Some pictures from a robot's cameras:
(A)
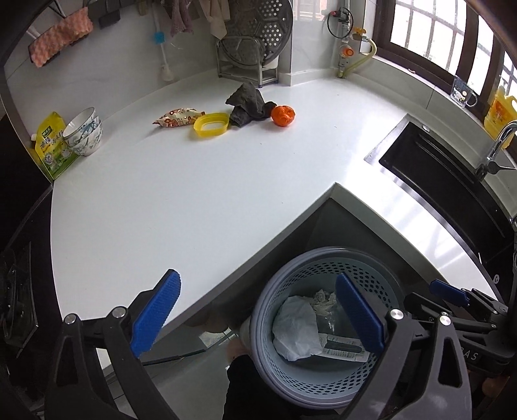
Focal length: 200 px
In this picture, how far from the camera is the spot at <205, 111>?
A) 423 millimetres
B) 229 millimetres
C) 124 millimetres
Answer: A
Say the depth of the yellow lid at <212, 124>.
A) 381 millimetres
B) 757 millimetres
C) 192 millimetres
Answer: A
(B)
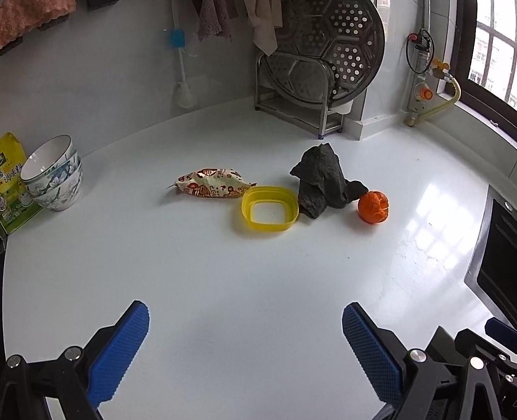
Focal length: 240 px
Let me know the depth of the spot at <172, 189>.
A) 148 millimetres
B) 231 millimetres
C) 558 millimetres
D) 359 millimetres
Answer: D
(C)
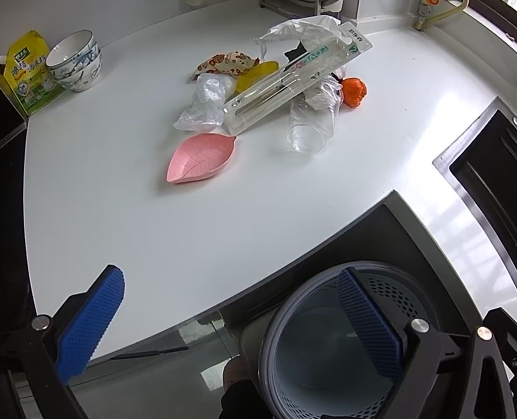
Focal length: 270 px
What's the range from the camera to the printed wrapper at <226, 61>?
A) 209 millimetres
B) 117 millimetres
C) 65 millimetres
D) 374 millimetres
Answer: D
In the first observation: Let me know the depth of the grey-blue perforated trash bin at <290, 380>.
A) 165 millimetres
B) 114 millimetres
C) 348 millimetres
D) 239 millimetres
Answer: D
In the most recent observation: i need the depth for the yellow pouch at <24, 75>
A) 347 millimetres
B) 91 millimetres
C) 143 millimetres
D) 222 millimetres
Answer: A
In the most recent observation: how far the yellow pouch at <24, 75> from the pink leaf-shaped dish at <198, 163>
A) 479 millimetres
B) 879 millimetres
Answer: A
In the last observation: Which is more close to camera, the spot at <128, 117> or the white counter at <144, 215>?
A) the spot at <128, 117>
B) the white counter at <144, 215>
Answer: B
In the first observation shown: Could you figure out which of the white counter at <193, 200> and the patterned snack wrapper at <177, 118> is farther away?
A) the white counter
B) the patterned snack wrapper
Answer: B
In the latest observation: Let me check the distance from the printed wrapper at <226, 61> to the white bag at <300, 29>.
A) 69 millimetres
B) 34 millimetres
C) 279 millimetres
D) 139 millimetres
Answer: D
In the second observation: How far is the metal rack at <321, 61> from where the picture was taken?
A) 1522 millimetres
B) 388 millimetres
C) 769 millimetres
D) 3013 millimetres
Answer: B
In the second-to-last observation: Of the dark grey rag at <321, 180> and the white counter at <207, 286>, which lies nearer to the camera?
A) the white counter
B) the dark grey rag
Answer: A
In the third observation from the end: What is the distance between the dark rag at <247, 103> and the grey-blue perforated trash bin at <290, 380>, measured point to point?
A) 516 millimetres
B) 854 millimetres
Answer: A
